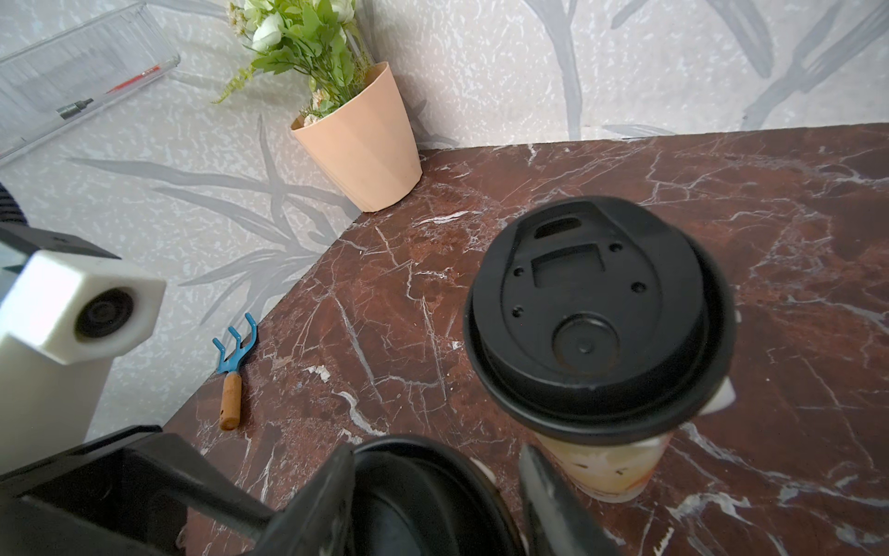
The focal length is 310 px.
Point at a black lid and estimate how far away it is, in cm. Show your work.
Pixel: (600, 319)
Edge pixels: (532, 428), (663, 223)
Size in the image = √((663 - 532)² + (428 - 223)²) = 243 px
True size ≈ 7.6 cm
Distance = focal length · true size / size in the image = 310 · 7.6 / 243 = 9.7 cm
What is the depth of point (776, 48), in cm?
32.1
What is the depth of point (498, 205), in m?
0.467
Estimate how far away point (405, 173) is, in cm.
58.3
